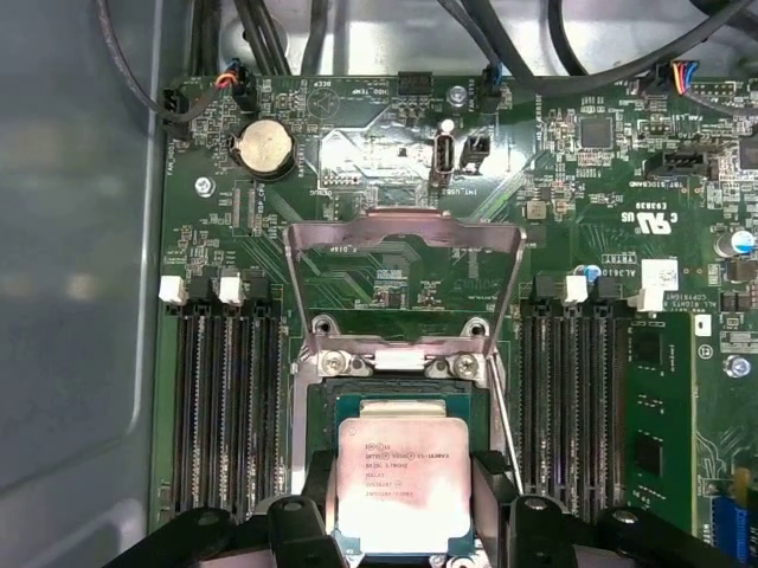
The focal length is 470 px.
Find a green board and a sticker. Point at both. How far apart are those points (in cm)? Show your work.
Green board: pixel (564, 176), depth ≈ 17.4 cm
Sticker: pixel (659, 271), depth ≈ 17.0 cm
Offset across the image ≈ 4.9 cm
Depth offset = 17.4 − 17.0 = 0.4 cm
Total distance = √(offset across the image² + depth offset²) = √(4.9² + 0.4²) = 4.9 cm
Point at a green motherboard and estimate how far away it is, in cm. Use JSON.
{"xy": [628, 182], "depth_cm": 17.3}
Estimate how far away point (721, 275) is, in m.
0.17
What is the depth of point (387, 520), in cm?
15.1
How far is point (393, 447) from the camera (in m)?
0.15
